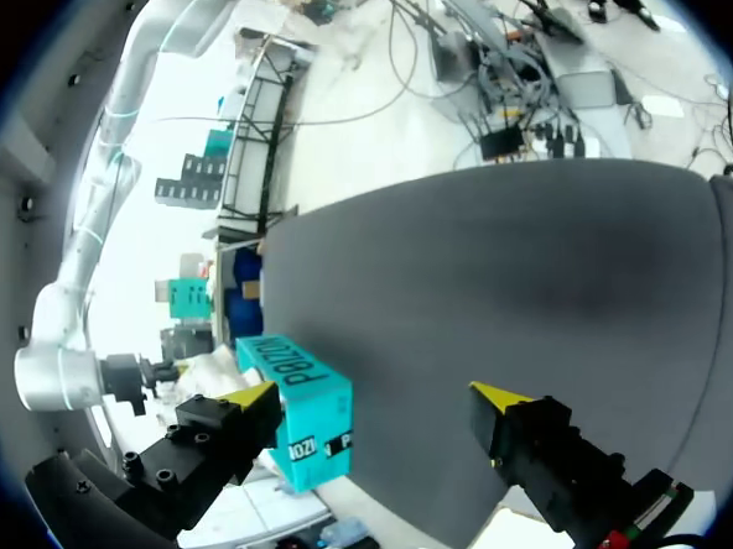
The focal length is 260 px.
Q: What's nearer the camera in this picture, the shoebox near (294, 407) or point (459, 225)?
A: Point (459, 225).
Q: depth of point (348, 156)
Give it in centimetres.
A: 187.8 cm.
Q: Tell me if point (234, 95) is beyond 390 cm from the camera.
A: No.
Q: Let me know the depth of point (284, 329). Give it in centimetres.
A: 81.0 cm.
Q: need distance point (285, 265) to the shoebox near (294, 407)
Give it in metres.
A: 0.485 m.
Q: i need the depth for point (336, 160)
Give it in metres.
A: 2.000 m.
